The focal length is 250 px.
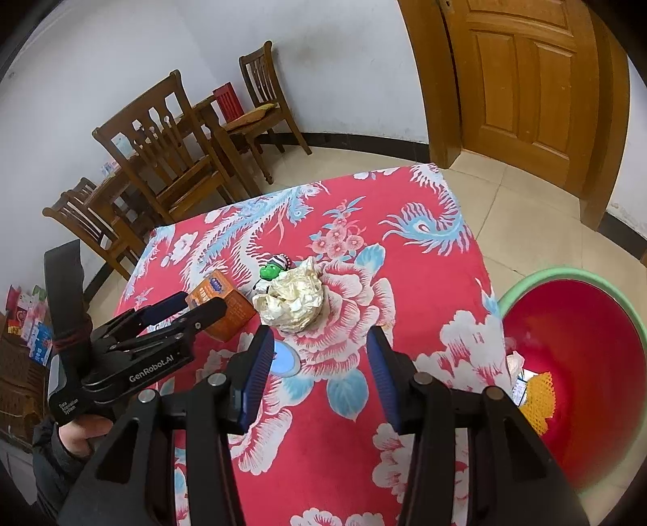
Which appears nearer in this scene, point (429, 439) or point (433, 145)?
point (429, 439)

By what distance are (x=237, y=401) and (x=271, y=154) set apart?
7.167 ft

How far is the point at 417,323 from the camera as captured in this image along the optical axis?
0.604 ft

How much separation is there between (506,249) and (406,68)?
3.019 ft

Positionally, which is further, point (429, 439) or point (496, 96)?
point (496, 96)

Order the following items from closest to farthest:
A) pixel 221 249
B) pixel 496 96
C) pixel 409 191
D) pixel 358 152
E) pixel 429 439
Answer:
pixel 429 439
pixel 409 191
pixel 221 249
pixel 496 96
pixel 358 152

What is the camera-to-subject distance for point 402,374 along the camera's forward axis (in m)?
0.08

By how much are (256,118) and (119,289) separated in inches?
71.06

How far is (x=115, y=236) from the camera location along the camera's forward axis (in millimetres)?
1129

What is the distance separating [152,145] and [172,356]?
3.331 ft

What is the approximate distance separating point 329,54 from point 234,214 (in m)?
1.29

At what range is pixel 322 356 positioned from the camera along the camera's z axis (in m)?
0.19

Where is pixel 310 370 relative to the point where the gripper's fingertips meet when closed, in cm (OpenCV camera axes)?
(-1.0, 4.6, 5.9)

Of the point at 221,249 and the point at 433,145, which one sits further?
the point at 433,145

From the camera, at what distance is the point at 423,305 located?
19.2 cm

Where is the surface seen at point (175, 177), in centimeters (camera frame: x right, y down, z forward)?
(-65.6, -40.6, 92.4)

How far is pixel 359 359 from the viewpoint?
0.18 meters

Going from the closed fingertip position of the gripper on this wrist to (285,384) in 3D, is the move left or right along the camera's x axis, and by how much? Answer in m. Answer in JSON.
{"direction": "left", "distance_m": 0.031}

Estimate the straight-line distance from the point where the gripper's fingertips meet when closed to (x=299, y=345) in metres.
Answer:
0.09

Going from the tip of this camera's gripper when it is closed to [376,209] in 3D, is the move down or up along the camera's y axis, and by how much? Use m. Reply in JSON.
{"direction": "up", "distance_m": 0.106}

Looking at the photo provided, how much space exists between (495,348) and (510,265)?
80.1 cm

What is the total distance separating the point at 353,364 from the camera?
18.2cm

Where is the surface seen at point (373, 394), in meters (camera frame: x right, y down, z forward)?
(0.038, 0.092, 0.162)

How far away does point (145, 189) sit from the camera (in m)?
0.83

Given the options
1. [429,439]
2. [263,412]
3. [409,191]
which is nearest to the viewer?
[429,439]

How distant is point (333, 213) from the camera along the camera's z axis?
0.993 feet

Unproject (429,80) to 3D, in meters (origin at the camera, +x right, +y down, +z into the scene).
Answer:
(0.484, -0.844, 0.802)
